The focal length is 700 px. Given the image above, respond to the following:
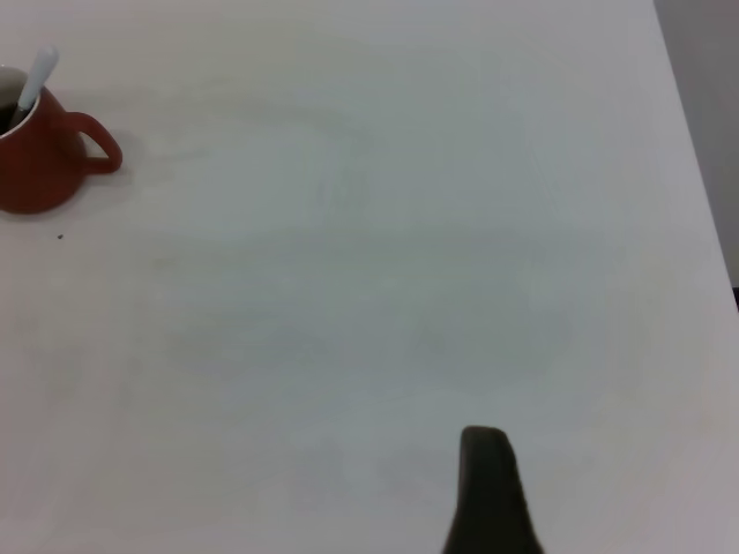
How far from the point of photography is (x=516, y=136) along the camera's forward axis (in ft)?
2.056

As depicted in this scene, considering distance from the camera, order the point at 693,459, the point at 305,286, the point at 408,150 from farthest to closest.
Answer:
the point at 408,150 → the point at 305,286 → the point at 693,459

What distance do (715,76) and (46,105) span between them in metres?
0.725

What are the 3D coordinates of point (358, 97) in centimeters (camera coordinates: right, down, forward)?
(-0.4, -17.2, 65.1)

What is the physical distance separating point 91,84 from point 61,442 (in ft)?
1.123

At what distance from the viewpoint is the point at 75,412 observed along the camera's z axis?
0.499 metres

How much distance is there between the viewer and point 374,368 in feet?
1.695

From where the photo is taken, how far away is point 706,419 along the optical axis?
0.498m

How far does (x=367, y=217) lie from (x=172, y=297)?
0.556 ft

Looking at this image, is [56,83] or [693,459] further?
[56,83]

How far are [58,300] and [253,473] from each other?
20.8 cm

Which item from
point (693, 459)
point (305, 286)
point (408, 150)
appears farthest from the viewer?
point (408, 150)

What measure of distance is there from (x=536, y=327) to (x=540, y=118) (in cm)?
21.2

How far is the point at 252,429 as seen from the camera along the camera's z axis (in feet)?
1.619

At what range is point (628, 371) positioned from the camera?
51.6cm

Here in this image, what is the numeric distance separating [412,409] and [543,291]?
14.2cm

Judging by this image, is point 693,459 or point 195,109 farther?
point 195,109

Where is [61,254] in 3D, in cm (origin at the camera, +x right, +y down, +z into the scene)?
(-24.0, -2.3, 56.5)

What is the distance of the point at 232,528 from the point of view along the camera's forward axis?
46.0 cm

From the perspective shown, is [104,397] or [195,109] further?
[195,109]

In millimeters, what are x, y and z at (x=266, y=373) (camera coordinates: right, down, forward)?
(-71, 66, 514)

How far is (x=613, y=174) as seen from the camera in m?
0.605

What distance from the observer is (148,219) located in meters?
0.582
